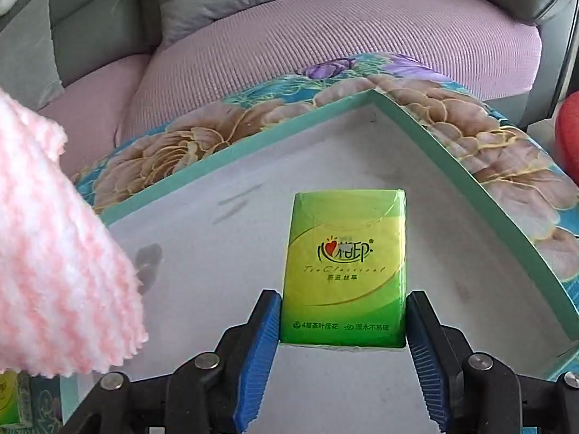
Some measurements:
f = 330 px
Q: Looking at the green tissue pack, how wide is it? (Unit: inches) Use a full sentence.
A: In reality, the green tissue pack is 1.8 inches wide.
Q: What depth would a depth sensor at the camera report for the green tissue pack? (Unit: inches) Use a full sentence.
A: Seen from the camera, the green tissue pack lies at a depth of 4.7 inches.
